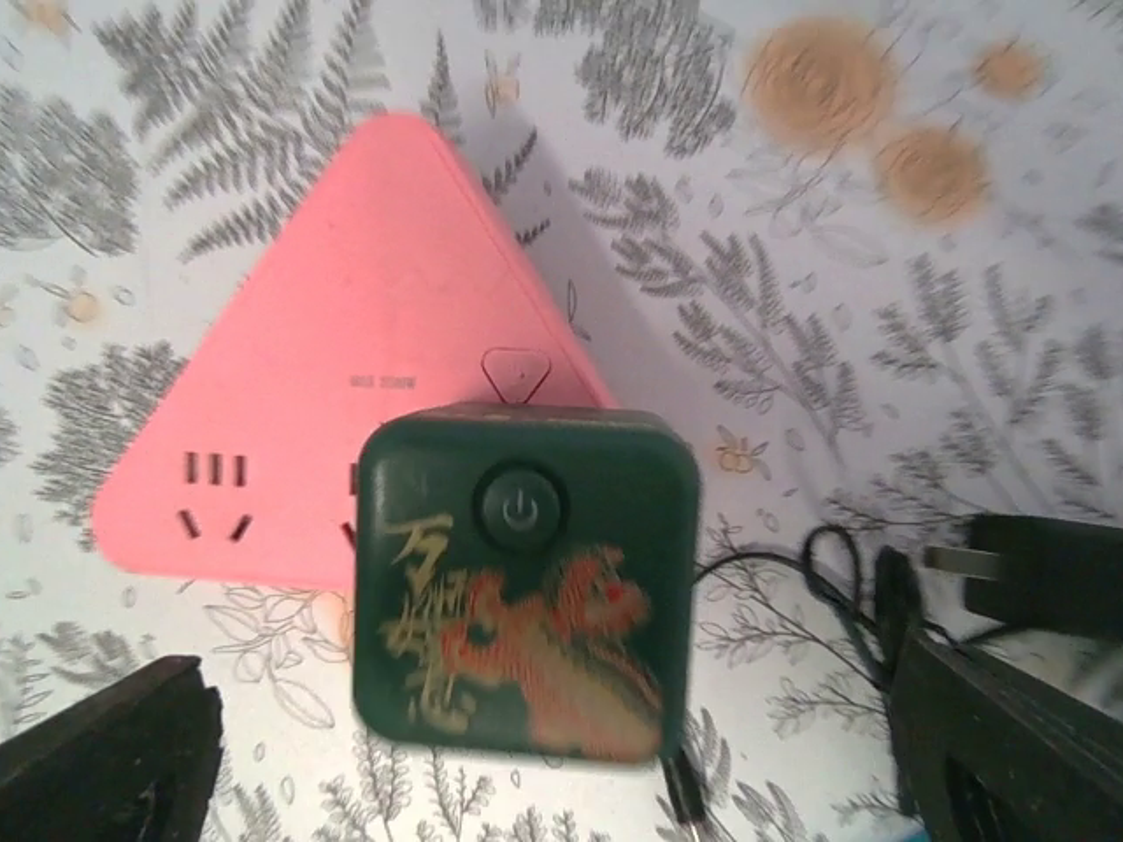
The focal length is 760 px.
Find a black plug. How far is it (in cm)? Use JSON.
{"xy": [1102, 583], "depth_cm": 16.6}
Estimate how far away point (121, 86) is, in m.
0.234
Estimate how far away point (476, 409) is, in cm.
14.1
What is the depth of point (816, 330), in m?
0.211
